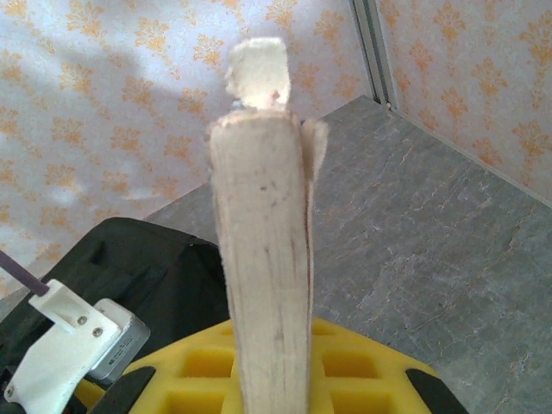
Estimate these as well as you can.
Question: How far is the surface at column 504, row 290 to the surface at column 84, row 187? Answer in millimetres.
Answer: about 691 millimetres

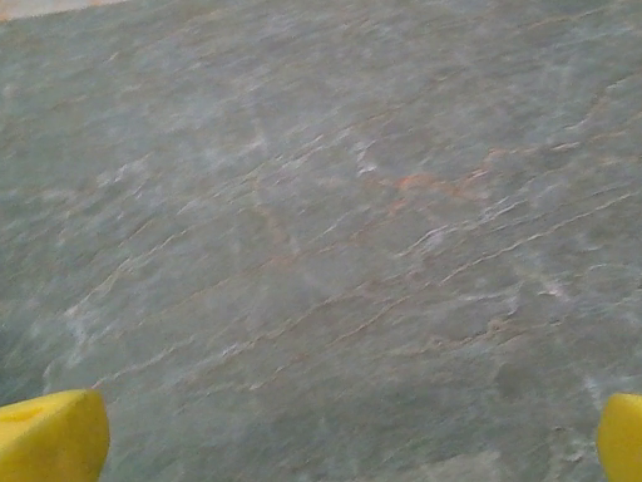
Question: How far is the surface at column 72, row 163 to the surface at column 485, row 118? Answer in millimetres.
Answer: about 221 millimetres

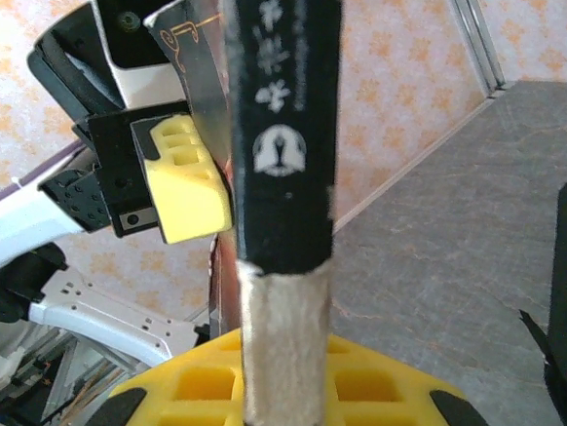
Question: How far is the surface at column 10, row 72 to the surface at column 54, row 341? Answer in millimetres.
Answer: about 887 millimetres

